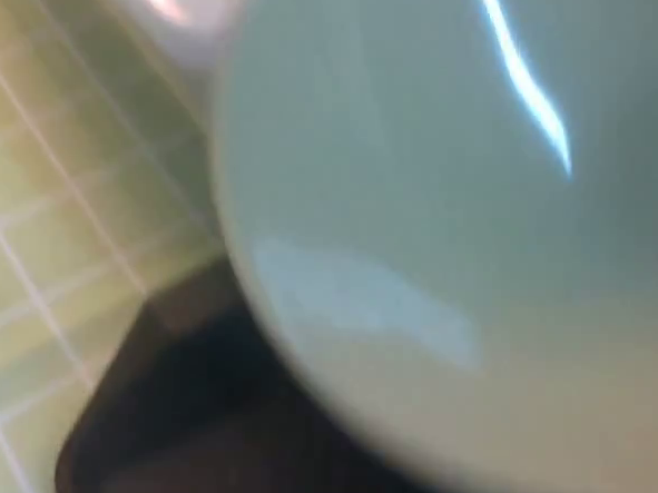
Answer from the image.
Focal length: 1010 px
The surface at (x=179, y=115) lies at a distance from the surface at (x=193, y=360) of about 159mm.
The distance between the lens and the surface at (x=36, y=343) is 458mm.
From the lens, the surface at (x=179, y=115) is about 532mm away.
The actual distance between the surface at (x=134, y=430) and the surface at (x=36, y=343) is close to 68mm.
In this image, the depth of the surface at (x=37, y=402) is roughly 441mm.
